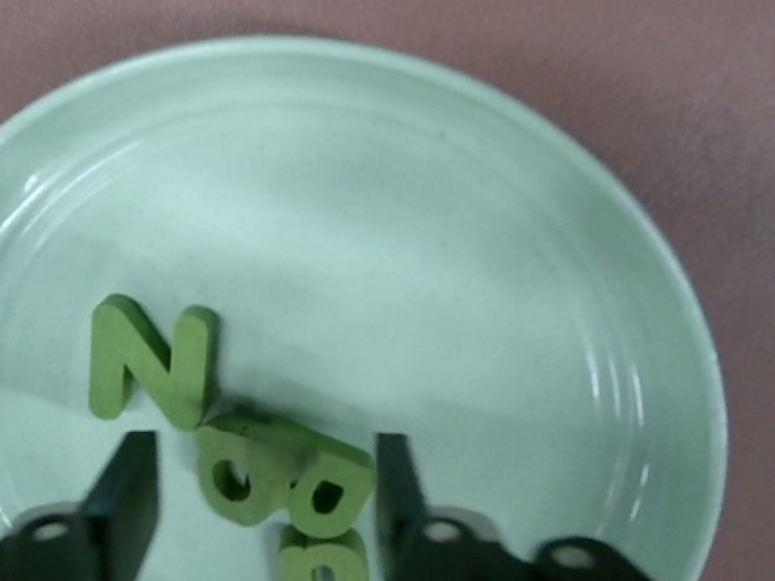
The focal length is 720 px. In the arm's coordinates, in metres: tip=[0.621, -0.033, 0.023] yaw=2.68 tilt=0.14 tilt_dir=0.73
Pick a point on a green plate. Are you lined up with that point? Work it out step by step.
Green plate: pixel (451, 238)
Going straight down, the gripper lands at: (271, 457)
Offset right in the image ~ 0.044 m
Offset up in the image ~ 0.055 m
Image right, in the arm's axes = (cos(yaw), sin(yaw)) = (cos(2.68), sin(2.68)) = (-0.895, 0.445)
Image up, in the arm's axes = (-sin(yaw), cos(yaw)) = (-0.445, -0.895)
Move = offset right * image right + offset up * image up = 0.044 * (-0.895, 0.445) + 0.055 * (-0.445, -0.895) = (-0.064, -0.030) m
Goal = tip + move = (0.621, -0.033) + (-0.064, -0.030) = (0.557, -0.063) m
Length of the move = sqrt((-0.064)**2 + (-0.030)**2) = 0.071 m
Lined up (within 0.02 m)? 0.071 >= 0.02, so no
